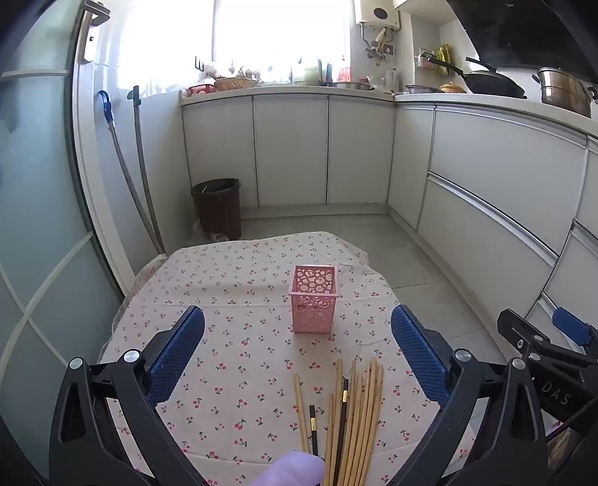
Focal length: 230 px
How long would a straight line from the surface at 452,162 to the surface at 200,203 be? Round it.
112 cm
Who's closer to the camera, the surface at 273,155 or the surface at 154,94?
the surface at 154,94
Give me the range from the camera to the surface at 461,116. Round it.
61 cm
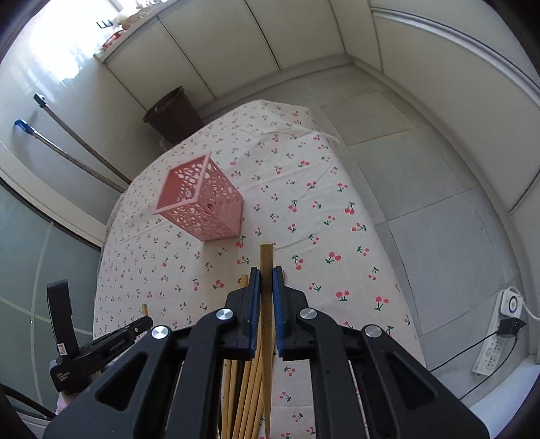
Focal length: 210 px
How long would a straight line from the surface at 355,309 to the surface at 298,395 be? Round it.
11 cm
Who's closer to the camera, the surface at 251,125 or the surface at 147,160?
the surface at 251,125
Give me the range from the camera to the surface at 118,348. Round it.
14 cm
